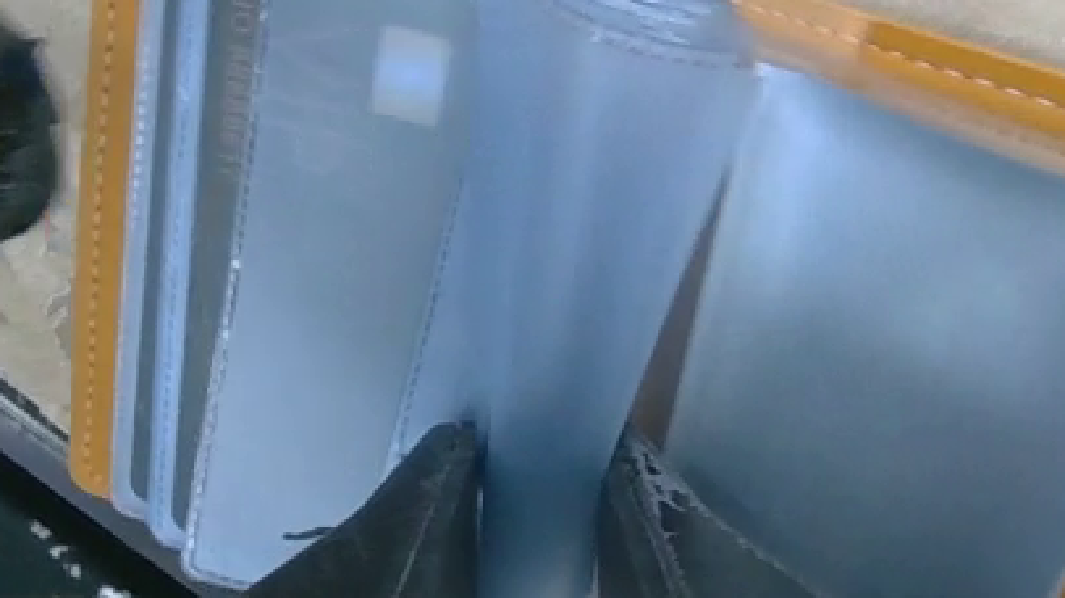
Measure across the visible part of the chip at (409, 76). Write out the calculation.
Physical size ≈ 1.1 cm
Edge pixels: (402, 119), (417, 29)
Size in pixels = √((417 − 402)² + (119 − 29)²) = 91 px
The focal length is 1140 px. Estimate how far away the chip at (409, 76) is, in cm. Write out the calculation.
Distance = focal length × physical size ÷ size in pixels = 1140 × 1.1 ÷ 91 = 13.8 cm
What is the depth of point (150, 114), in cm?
15.1
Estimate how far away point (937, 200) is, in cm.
12.5
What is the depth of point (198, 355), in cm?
15.9
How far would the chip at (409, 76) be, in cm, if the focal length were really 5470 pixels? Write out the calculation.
Distance = focal length × physical size ÷ size in pixels = 5470 × 1.1 ÷ 91 = 66.1 cm
